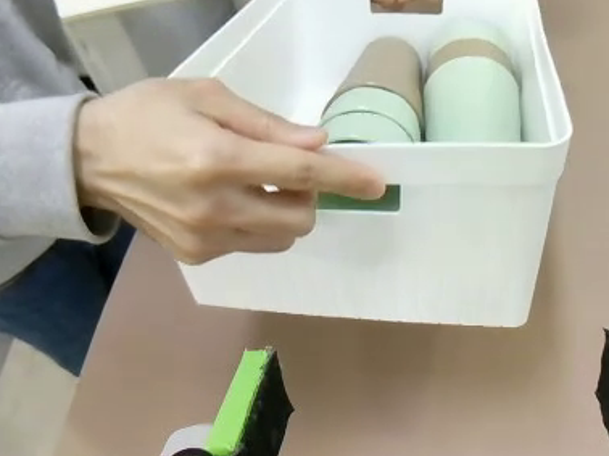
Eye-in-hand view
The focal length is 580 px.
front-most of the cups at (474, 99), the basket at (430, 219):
the basket
